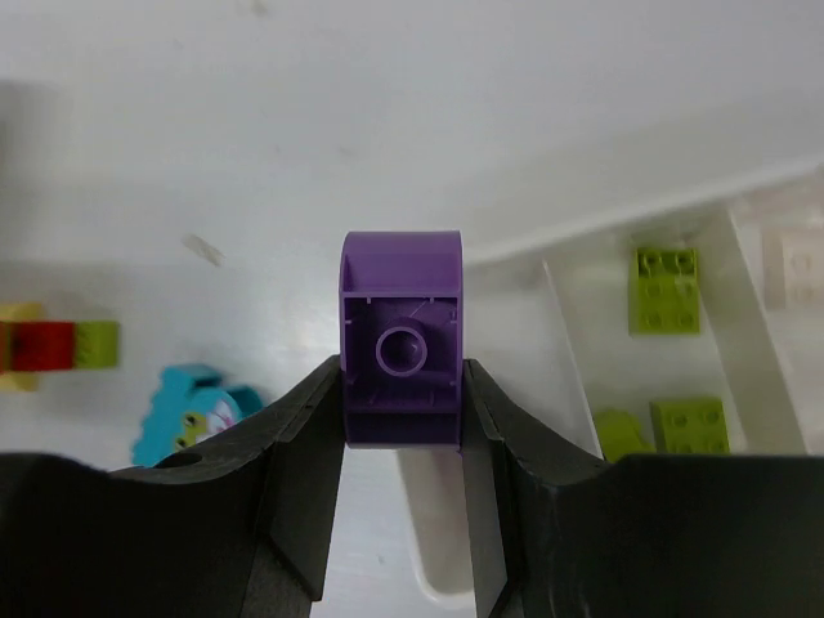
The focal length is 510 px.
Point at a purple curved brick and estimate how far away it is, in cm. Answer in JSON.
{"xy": [402, 277], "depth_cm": 13.1}
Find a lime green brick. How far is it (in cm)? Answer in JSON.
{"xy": [95, 340], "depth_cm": 32.1}
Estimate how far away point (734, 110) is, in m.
0.295
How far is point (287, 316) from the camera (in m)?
0.325
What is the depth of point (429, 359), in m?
0.132
